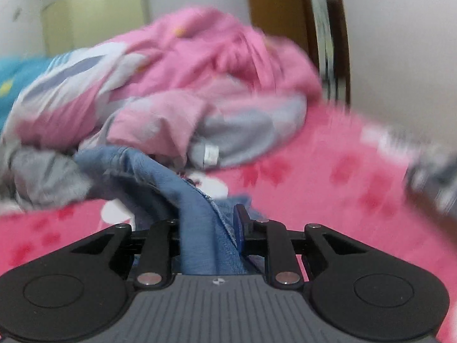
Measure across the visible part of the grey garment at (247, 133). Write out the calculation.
Real size ≈ 11.6 cm
Edge pixels: (242, 110), (254, 159)
Size in pixels = √((254 − 242)² + (159 − 110)²) = 50 px
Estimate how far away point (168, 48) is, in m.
0.688
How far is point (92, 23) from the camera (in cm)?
168.6
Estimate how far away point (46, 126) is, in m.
0.496
